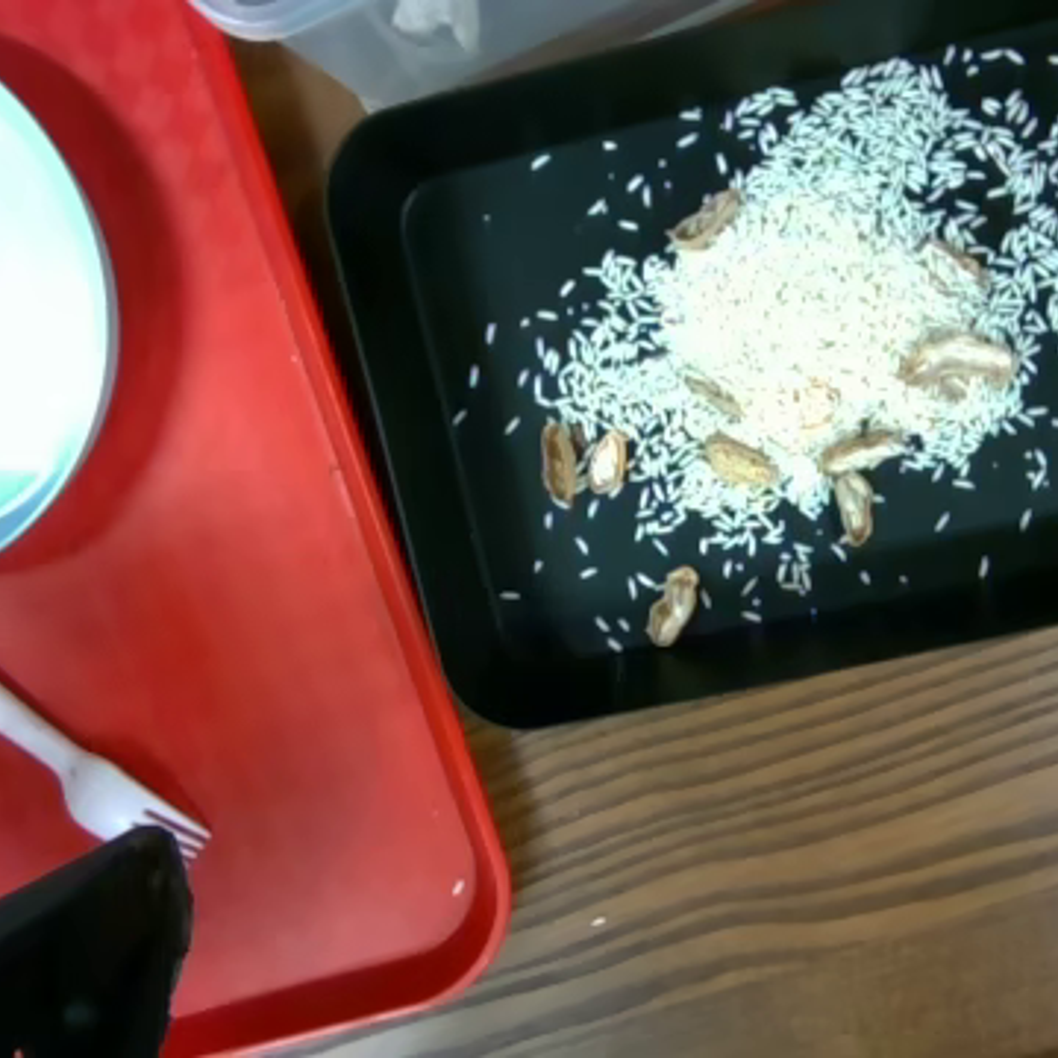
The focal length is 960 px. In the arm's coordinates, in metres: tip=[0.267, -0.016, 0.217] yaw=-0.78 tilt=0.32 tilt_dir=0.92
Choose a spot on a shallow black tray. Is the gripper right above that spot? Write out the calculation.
Shallow black tray: pixel (465, 230)
Spot straight below the gripper: (674, 557)
Error right in the picture ≈ -0.069 m
Error up in the picture ≈ 0.106 m
Picture right, in the arm's axes = (cos(yaw), sin(yaw)) = (cos(-0.78), sin(-0.78)) = (0.711, -0.703)
Picture up, in the arm's axes = (-sin(yaw), cos(yaw)) = (0.703, 0.711)
Move = error right · picture right + error up · picture up = -0.069 · (0.711, -0.703) + 0.106 · (0.703, 0.711) = (0.025, 0.124) m
Target = tip + move = (0.267, -0.016) + (0.025, 0.124) = (0.292, 0.108) m
Distance to move = √(0.025² + 0.124²) = 0.126 m
Lined up (within 0.02 m)? 0.126 ≥ 0.02, so no
